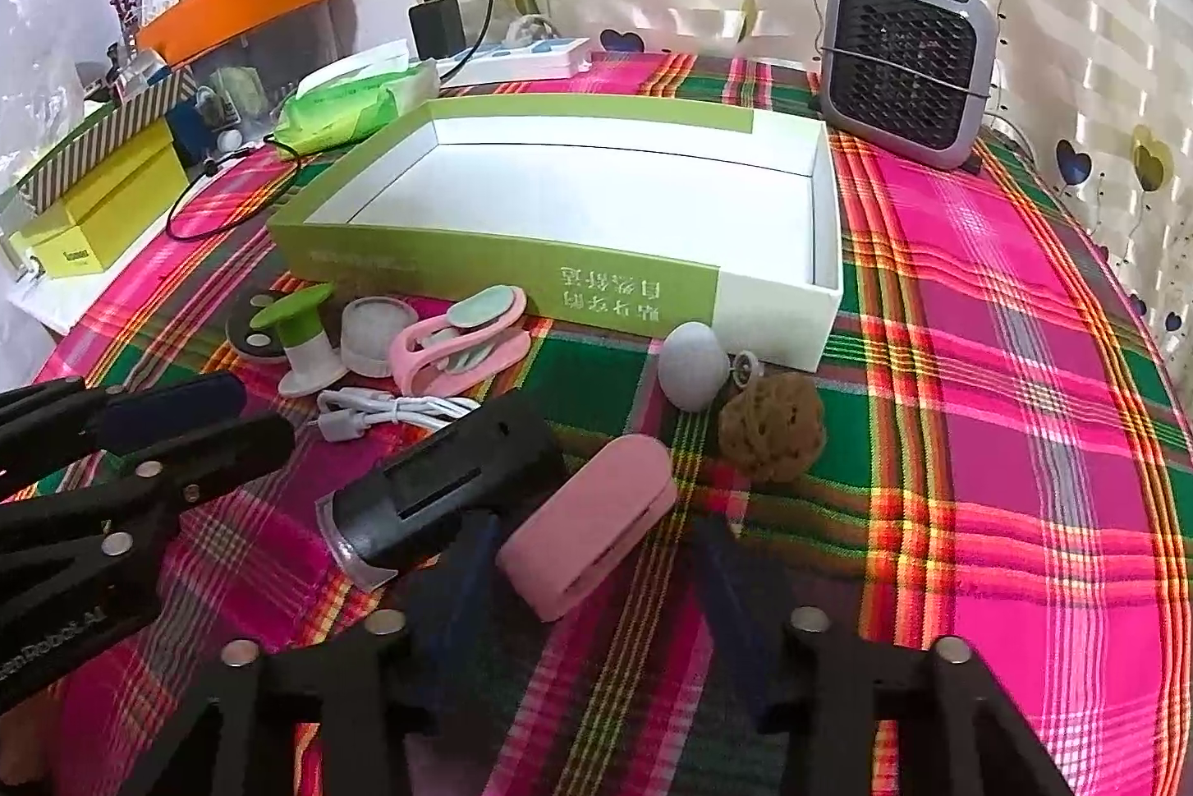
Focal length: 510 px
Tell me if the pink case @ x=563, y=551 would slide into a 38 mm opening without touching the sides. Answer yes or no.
Yes.
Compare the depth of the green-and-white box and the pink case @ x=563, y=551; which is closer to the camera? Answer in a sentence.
Between the green-and-white box and the pink case @ x=563, y=551, the lens is nearest to the pink case.
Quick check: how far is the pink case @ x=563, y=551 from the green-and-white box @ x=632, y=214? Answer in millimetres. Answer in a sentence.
The 3D distance between the pink case @ x=563, y=551 and the green-and-white box @ x=632, y=214 comes to 167 mm.
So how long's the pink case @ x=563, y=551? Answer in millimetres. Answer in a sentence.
The span of the pink case @ x=563, y=551 along its longest direction is 47 mm.
